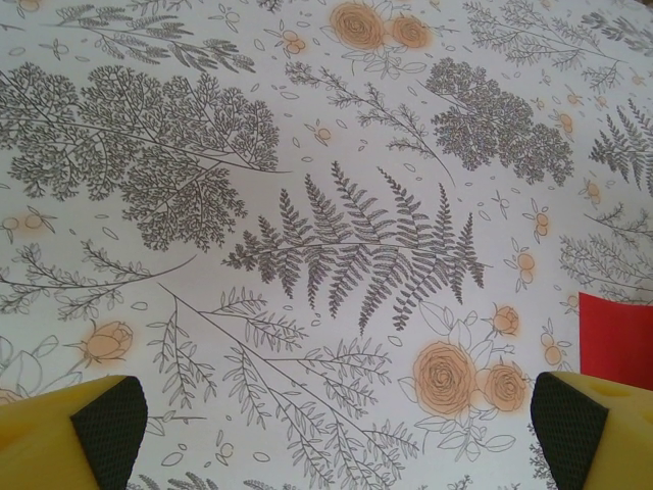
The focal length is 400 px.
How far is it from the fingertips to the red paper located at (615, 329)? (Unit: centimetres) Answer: 26.4cm.
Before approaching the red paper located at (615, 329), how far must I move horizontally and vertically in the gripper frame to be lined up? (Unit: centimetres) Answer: 19.4cm to the right, then 9.8cm down.
